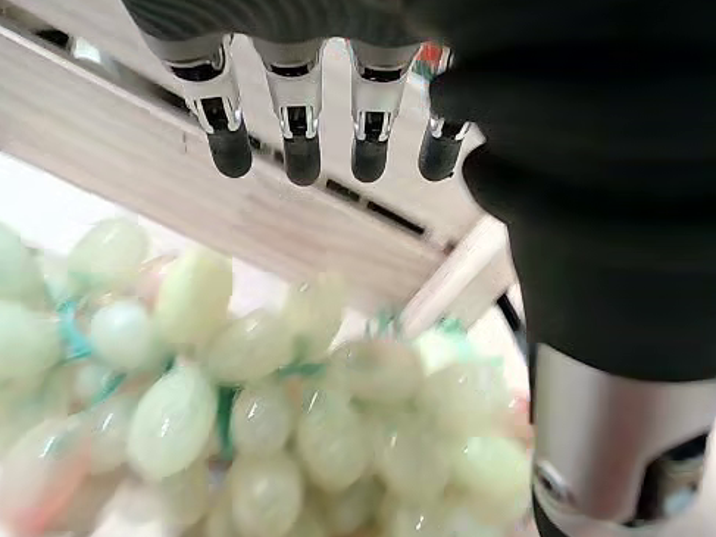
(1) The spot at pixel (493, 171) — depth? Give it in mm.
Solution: 63
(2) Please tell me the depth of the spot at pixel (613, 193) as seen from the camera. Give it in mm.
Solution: 52
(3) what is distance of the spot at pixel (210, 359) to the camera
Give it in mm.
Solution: 147
